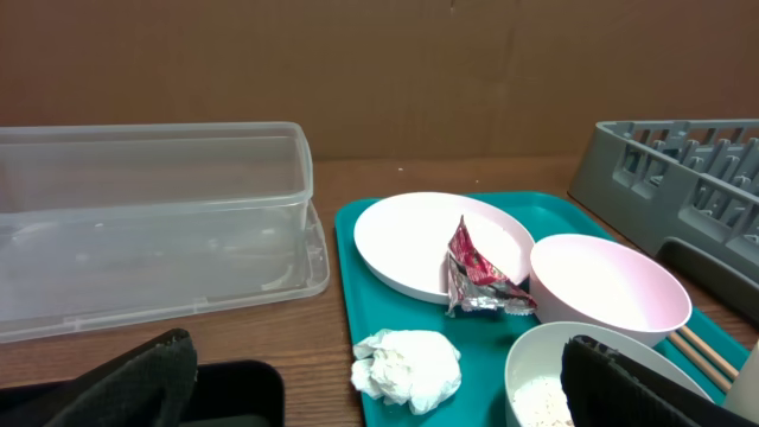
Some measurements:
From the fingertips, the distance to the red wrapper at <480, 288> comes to 21.7 centimeters.
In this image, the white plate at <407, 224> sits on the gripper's right.
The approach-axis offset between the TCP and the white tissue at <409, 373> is 10.5 centimeters.
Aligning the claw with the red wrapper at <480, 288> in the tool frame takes 7.8 centimeters to the right and 10.9 centimeters down.
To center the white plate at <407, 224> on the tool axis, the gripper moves 3.1 centimeters to the right and 13.6 centimeters down.
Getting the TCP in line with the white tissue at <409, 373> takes 1.9 centimeters to the right and 12.6 centimeters down.
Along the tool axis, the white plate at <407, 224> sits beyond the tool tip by 32.9 centimeters.
